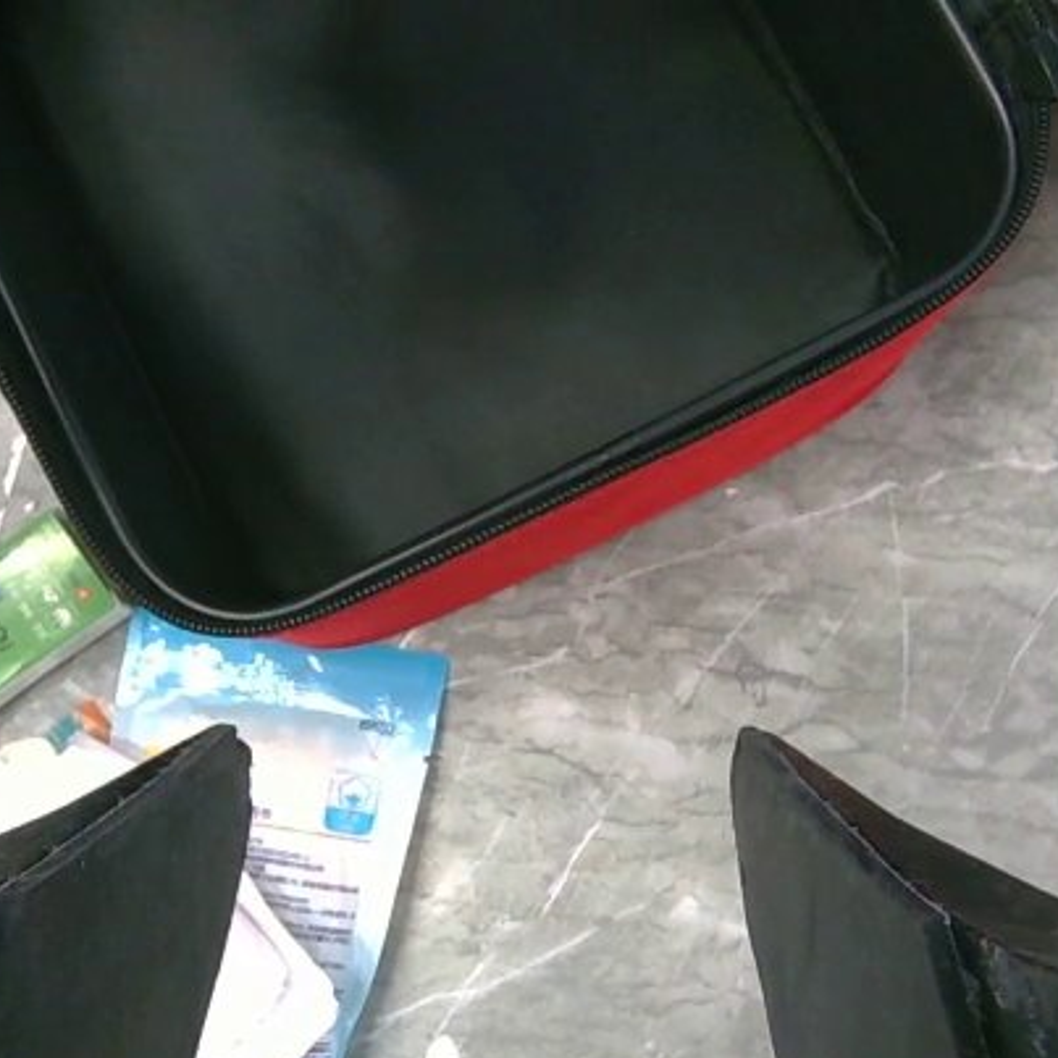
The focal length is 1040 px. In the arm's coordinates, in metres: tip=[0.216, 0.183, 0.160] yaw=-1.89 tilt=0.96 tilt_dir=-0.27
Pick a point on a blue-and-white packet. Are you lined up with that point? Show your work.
Blue-and-white packet: at (337, 723)
Spot straight below the gripper: (554, 731)
Offset right in the image: about -0.062 m
Offset up in the image: about 0.003 m
Image right, in the arm's axes = (cos(yaw), sin(yaw)) = (cos(-1.89), sin(-1.89)) = (-0.314, -0.949)
Image up, in the arm's axes = (-sin(yaw), cos(yaw)) = (0.949, -0.314)
Move = offset right * image right + offset up * image up = -0.062 * (-0.314, -0.949) + 0.003 * (0.949, -0.314) = (0.022, 0.058) m
Target = tip + move = (0.216, 0.183) + (0.022, 0.058) = (0.238, 0.241) m
Distance to move = sqrt(0.022^2 + 0.058^2) = 0.062 m
Lined up (within 0.02 m)? 0.062 >= 0.02, so no
